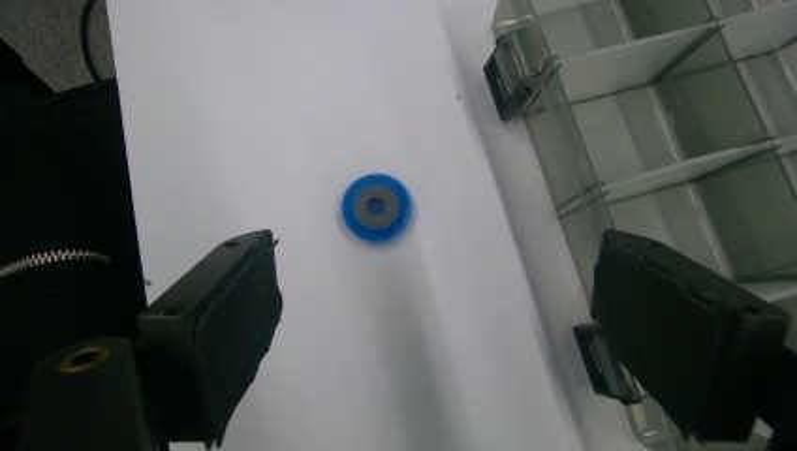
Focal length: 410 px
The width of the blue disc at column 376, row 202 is 0.029 m.
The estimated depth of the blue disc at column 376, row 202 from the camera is 0.171 m.
